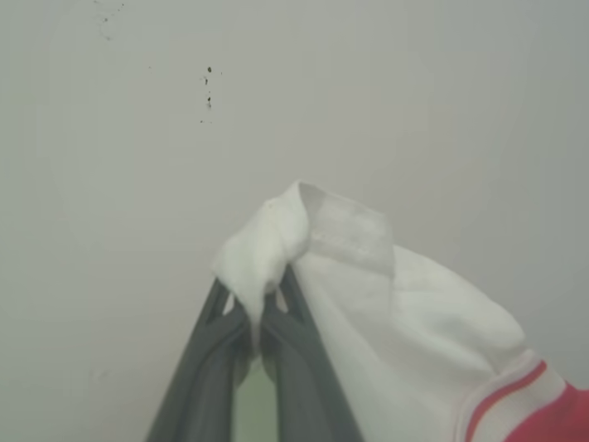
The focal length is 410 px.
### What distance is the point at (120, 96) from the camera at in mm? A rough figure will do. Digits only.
385

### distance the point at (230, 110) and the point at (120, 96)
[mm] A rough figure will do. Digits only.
108

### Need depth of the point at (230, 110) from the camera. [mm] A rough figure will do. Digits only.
415

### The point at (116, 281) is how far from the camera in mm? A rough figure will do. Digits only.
402

